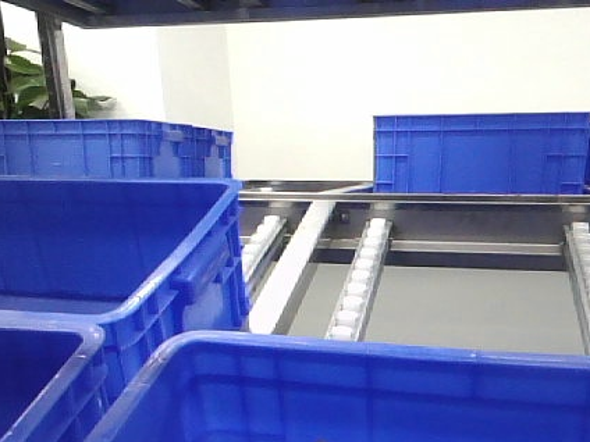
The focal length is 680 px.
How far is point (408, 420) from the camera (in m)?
0.474
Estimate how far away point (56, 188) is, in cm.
83.1
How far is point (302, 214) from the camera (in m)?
1.135
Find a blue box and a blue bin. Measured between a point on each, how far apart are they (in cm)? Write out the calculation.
Blue box: at (533, 153), depth ≈ 140.7 cm
Blue bin: at (98, 149), depth ≈ 160.0 cm
Difference across the image ≈ 94.9 cm
Depth difference = 160.0 − 140.7 = 19.3 cm
Total distance = √(difference across the image² + depth difference²) = √(94.9² + 19.3²) = 96.8 cm
